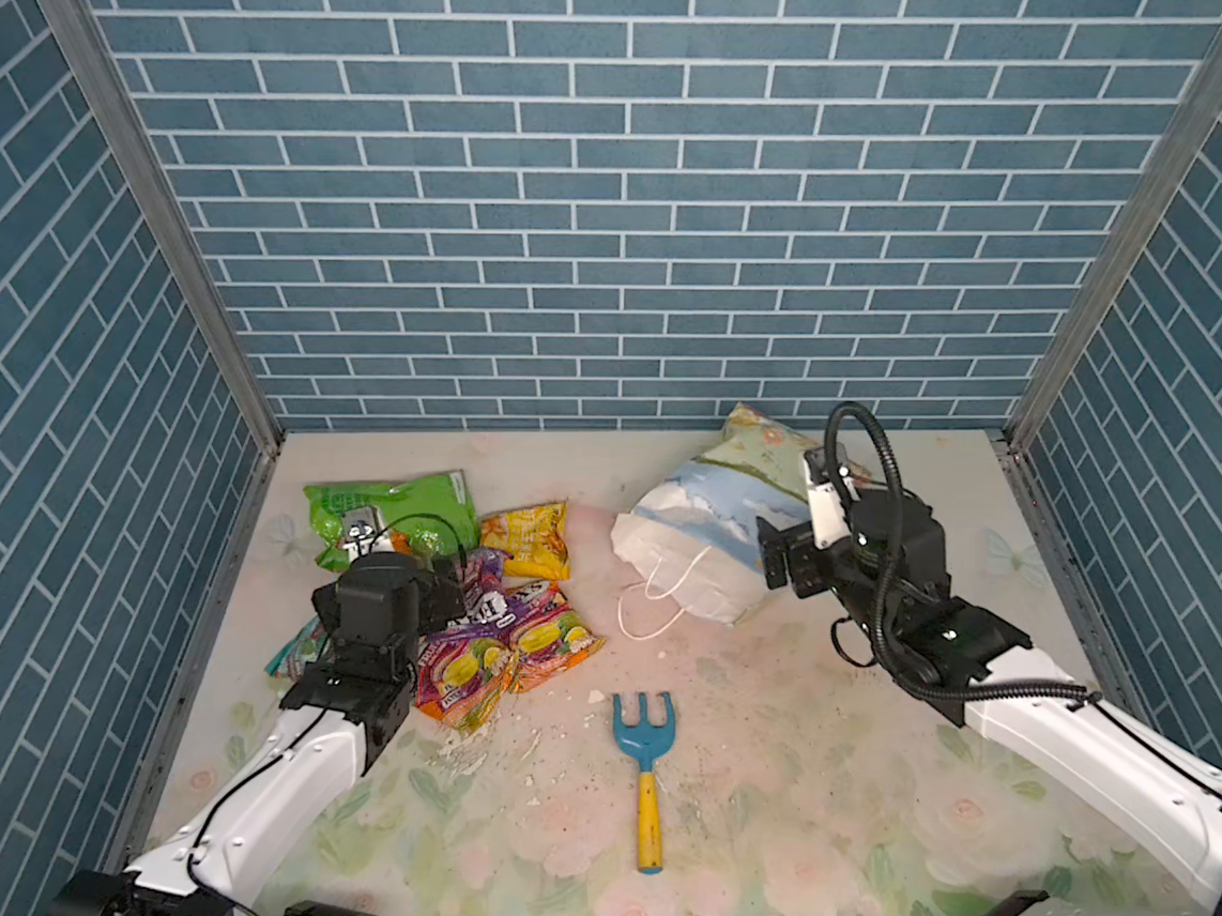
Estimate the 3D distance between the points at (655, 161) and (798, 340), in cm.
34.6
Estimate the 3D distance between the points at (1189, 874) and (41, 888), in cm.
96.7
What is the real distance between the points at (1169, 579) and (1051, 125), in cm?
55.6
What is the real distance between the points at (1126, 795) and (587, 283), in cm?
84.6
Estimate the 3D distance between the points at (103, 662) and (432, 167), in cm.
68.7
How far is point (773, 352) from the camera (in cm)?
116.4
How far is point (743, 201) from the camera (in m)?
0.986
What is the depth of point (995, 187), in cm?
97.8
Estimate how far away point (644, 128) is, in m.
0.919
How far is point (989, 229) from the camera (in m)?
1.015
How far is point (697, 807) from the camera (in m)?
0.873
